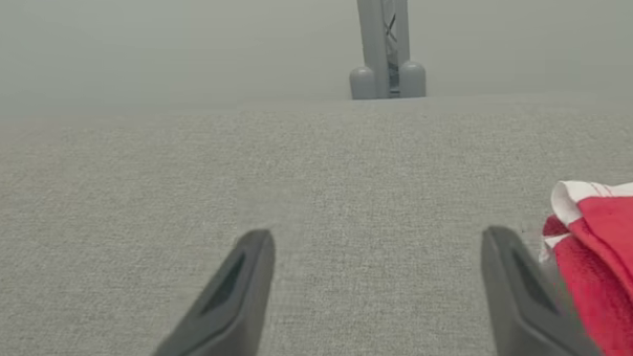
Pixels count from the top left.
is the spot at (17, 330) closer than 50 centimetres to the camera
Options: Yes | No
Yes
The spot at (41, 81) or the spot at (322, 164): which one is nearer the camera?
Options: the spot at (41, 81) | the spot at (322, 164)
the spot at (322, 164)
Let me know the depth of the spot at (315, 293).
Options: 26.1 centimetres | 14.7 centimetres
26.1 centimetres
Out of the spot at (375, 105) and the spot at (341, 260), which one is the farther away?
Options: the spot at (375, 105) | the spot at (341, 260)
the spot at (375, 105)
Are the camera and the spot at (20, 71) separated by more than 200 centimetres?
Options: No | Yes
No
How far off is the spot at (315, 293) from the spot at (41, 81)?
Options: 74.5 centimetres | 151.2 centimetres
74.5 centimetres
